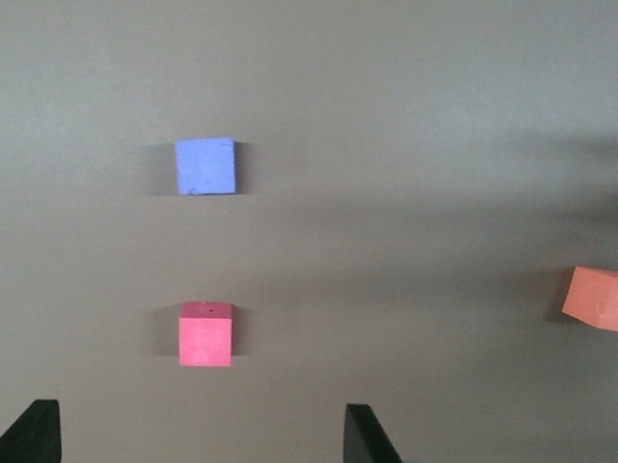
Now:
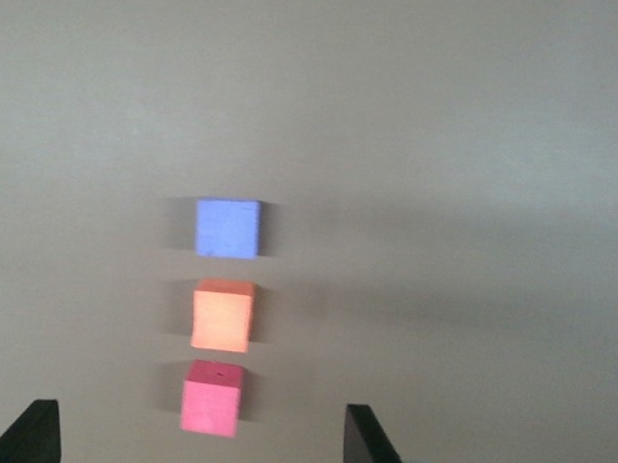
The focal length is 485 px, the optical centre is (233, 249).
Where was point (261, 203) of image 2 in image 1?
[235, 139]
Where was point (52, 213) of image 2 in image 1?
[32, 171]
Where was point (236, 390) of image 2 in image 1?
[228, 321]
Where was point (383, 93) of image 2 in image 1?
[341, 28]
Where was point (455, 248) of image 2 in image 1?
[419, 169]
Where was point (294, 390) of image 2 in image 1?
[283, 320]
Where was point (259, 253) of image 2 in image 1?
[239, 186]
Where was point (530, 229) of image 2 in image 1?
[485, 146]
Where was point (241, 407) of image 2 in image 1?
[234, 340]
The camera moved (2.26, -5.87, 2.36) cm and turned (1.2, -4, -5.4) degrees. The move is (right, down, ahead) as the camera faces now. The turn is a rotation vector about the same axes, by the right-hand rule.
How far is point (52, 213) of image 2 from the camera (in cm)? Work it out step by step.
Same point in image 1: (32, 171)
Lens distortion: small
Without the rotation = (32, 171) rotated by (-1.2, 4, 5.4) degrees = (79, 167)
Shift in y = 167 - 213 = -46 px
Pixels from centre = 167 - 249 = -82 px
Depth = (focal length · move down - pixels from centre · move ahead) / shift = (485 · (-5.87) - (-82) · 2.36) / (-46) = (-2846.95 - (-193.52)) / (-46) = -2653.43 / (-46) = 57.7 cm
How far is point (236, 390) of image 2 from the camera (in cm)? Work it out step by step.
Same point in image 1: (228, 321)
Lens distortion: small
Without the rotation = (228, 321) rotated by (-1.2, 4, 5.4) degrees = (255, 332)
Shift in y = 332 - 390 = -58 px
Pixels from centre = 332 - 249 = 83 px
Depth = (focal length · move down - pixels from centre · move ahead) / shift = (485 · (-5.87) - 83 · 2.36) / (-58) = (-2846.95 - 195.88) / (-58) = -3042.83 / (-58) = 52.5 cm
